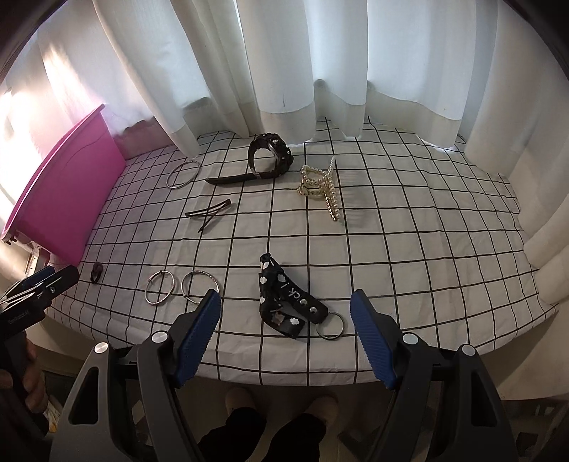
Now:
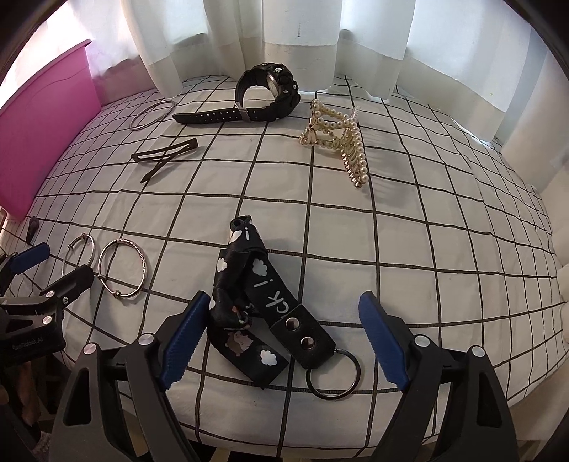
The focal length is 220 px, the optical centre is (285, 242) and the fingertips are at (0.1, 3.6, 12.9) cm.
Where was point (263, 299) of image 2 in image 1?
[286, 293]
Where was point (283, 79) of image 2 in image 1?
[279, 148]
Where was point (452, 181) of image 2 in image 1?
[407, 198]
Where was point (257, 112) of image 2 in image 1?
[266, 174]
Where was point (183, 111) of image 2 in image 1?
[209, 172]
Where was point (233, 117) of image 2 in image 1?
[250, 178]
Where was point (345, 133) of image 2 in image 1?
[325, 184]
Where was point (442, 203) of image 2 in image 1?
[397, 217]
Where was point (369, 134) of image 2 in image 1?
[344, 175]
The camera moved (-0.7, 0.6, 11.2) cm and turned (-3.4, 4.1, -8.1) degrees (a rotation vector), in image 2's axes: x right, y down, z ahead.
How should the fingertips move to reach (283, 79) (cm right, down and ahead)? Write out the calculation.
Match in image 1: (279, 148)
Lens distortion: too large to triangulate
Depth ~ 16.6 cm
Right of the camera ~ -0.3 cm
Down from the camera ~ -15.5 cm
From the fingertips = (right, down, depth) - fingertips = (-0.3, -15.5, 16.6) - (0.1, 3.6, 12.9) = (-0.4, -19.1, 3.7) cm
Between the fingers? no
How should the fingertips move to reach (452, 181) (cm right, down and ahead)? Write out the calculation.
Match in image 1: (407, 198)
Lens distortion: too large to triangulate
Depth ~ 16.7 cm
Right of the camera ~ 16.7 cm
Down from the camera ~ -6.1 cm
From the fingertips = (right, down, depth) - fingertips = (16.7, -6.1, 16.7) - (0.1, 3.6, 12.9) = (16.6, -9.7, 3.8) cm
Between the fingers? no
